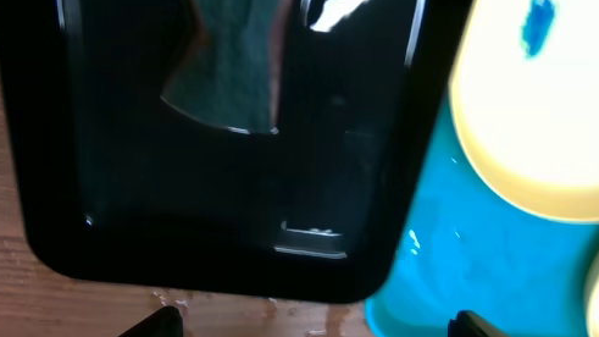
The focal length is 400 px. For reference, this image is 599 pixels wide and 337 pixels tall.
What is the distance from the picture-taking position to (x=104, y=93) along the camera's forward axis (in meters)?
0.208

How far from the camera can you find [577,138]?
8.48 inches

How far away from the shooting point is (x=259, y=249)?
0.248m

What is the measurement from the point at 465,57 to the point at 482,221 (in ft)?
0.345

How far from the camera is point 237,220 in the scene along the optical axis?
0.239 meters

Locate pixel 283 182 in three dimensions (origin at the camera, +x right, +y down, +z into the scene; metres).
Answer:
(-0.009, 0.008, 0.229)

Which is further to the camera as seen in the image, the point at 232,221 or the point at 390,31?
the point at 232,221

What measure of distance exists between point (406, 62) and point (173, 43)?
11.6cm

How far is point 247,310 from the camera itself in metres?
0.272

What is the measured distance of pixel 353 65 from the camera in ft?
0.663

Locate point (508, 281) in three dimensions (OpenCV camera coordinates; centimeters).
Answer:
(14.3, 7.8, 26.1)

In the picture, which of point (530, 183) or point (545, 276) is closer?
point (530, 183)

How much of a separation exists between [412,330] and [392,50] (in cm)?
19.3

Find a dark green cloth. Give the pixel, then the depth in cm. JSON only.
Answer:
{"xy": [231, 71], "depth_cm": 18.2}

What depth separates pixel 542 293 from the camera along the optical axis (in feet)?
0.874

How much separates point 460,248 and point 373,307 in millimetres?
68

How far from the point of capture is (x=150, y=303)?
0.884 feet

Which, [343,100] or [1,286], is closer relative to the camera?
[343,100]
